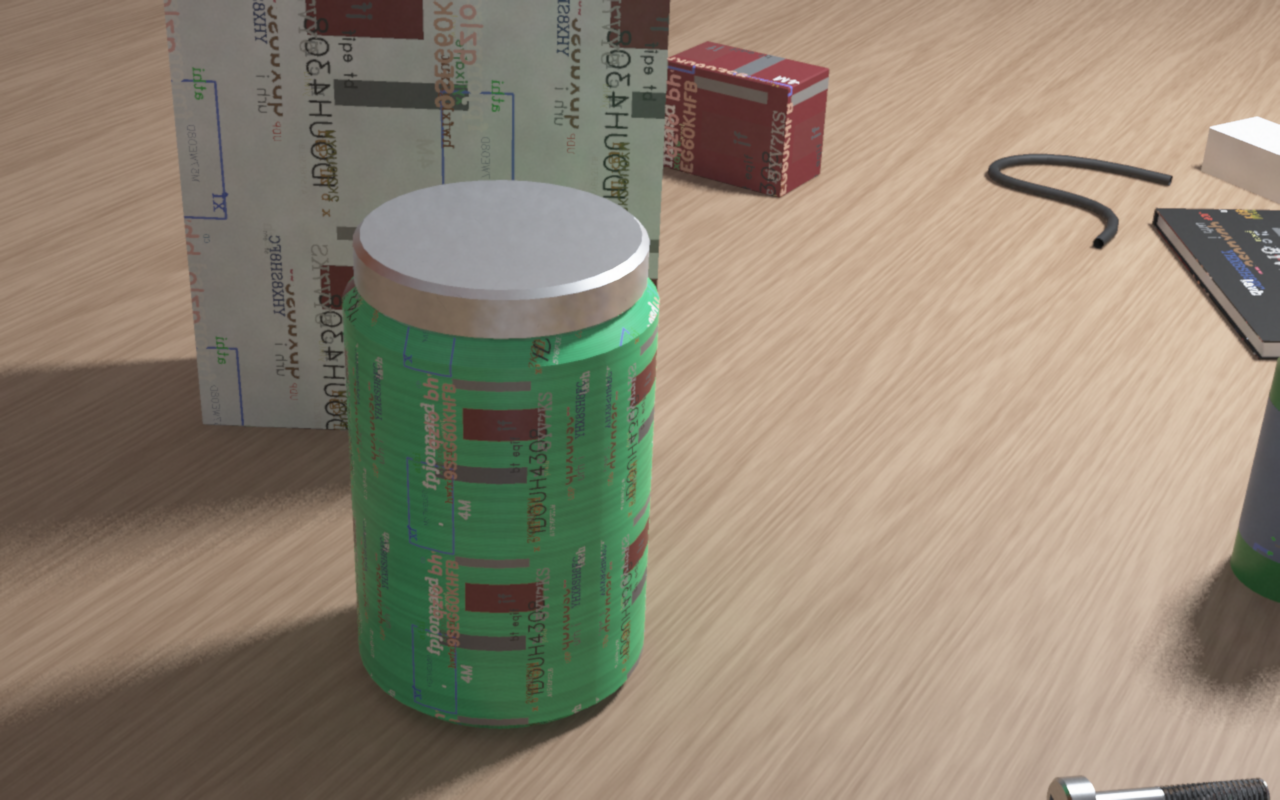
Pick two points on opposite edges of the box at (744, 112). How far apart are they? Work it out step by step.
Actual span ≈ 7.0 cm
Edge pixels: (728, 183), (758, 52)
Span in the image = sqrt((758 - 728)^2 + (183 - 52)^2) = 134 px
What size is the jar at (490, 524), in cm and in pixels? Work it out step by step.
Actual span ≈ 16.1 cm
Edge pixels: (481, 727), (506, 180)
Span in the image = sqrt((506 - 481)^2 + (727 - 180)^2) = 548 px
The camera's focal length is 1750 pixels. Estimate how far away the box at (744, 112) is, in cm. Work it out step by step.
Depth = focal length * actual span / span in the image = 1750 * 7.0 / 134 = 91.4 cm
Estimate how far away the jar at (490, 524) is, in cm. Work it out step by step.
Depth = focal length * actual span / span in the image = 1750 * 16.1 / 548 = 51.4 cm
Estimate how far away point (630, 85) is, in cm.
60.7
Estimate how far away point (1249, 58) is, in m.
1.16
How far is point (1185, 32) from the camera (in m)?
1.21
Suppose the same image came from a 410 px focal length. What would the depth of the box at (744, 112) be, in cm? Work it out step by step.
Depth = focal length * actual span / span in the image = 410 * 7.0 / 134 = 21.4 cm
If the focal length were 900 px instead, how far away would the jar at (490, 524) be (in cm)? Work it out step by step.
Depth = focal length * actual span / span in the image = 900 * 16.1 / 548 = 26.4 cm
